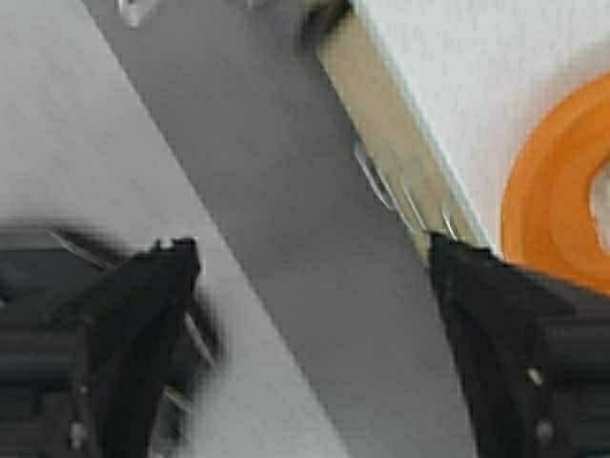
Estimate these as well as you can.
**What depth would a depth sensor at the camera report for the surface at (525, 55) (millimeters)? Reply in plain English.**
Estimated at 355 mm.

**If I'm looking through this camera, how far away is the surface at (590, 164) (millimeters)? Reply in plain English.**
It's about 376 mm away.

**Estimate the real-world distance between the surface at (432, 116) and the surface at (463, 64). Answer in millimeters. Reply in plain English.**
About 35 mm apart.

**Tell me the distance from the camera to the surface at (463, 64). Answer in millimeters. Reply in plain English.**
That's 352 mm.

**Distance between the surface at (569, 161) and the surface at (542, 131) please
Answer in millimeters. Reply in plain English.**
Approximately 38 mm.

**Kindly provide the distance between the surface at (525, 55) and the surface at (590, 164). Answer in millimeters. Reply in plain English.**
Somewhere around 79 mm.

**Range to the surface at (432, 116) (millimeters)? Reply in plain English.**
357 mm.

